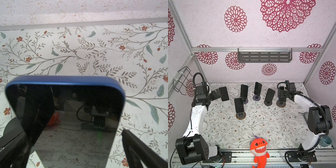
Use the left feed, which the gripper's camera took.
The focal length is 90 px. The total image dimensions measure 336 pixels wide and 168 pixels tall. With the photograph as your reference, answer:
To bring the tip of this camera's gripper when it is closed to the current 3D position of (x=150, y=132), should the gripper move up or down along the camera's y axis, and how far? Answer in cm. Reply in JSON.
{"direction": "down", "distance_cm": 4.7}

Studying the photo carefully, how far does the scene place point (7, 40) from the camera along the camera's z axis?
0.267 metres

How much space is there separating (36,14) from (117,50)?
276mm

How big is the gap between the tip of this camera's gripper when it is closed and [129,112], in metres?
0.166

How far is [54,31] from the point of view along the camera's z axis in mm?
280

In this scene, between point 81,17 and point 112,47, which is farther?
point 81,17

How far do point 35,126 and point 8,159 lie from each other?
24 mm

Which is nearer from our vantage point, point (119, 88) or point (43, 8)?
point (119, 88)

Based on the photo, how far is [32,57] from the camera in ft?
0.834

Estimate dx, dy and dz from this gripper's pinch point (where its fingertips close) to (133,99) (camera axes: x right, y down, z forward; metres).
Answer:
(0.121, -0.015, 0.134)

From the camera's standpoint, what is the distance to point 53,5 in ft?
0.888

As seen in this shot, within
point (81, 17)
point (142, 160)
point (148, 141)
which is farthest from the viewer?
point (81, 17)

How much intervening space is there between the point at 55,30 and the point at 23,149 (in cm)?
29.3

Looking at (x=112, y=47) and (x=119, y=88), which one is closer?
(x=119, y=88)

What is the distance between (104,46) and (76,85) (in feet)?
0.814

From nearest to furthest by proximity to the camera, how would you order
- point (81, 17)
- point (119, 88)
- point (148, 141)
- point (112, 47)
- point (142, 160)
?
1. point (119, 88)
2. point (142, 160)
3. point (148, 141)
4. point (112, 47)
5. point (81, 17)

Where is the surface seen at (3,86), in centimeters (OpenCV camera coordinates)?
(-21.0, 0.5, 22.9)

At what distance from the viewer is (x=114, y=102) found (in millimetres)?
53

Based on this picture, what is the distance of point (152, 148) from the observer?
20.4cm

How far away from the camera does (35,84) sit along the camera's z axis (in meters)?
0.048

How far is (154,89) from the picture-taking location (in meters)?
0.237

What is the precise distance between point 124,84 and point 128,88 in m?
0.011

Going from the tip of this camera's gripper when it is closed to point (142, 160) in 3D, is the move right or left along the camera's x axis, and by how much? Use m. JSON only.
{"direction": "right", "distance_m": 0.047}

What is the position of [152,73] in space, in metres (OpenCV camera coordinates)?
(0.171, -0.026, 0.248)

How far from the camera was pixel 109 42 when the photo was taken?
0.271 m

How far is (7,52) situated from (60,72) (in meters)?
0.171

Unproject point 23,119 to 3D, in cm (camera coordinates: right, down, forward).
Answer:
(-4.3, 2.3, 6.4)
